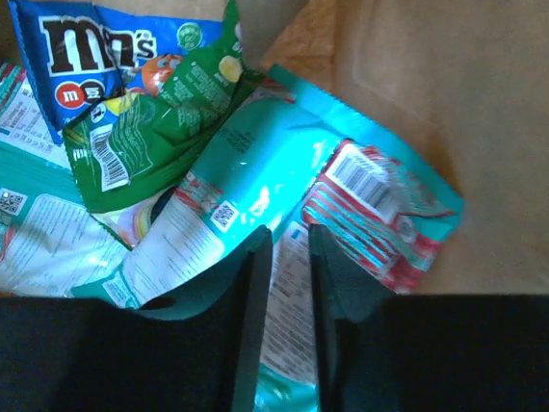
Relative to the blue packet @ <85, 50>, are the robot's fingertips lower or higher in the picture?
lower
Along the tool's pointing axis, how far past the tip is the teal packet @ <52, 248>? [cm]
1.7
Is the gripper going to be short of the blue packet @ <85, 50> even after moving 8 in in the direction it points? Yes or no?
no
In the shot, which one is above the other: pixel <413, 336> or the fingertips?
the fingertips
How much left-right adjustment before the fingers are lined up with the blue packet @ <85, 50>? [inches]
4.0 to the left
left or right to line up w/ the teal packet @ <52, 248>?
left
